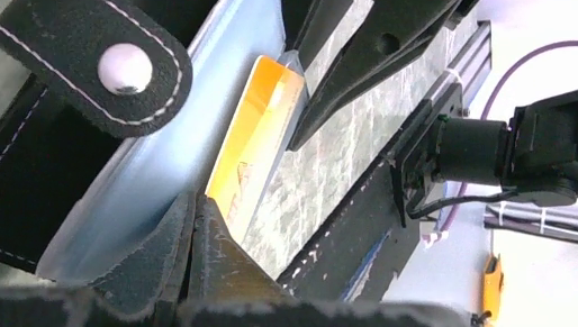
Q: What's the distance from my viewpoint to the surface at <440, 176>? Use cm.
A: roughly 49.9 centimetres
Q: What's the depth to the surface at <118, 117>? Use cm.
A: roughly 9.3 centimetres
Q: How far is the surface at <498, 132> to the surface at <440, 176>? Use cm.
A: roughly 6.7 centimetres
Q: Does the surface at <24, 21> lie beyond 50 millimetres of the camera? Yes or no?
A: yes
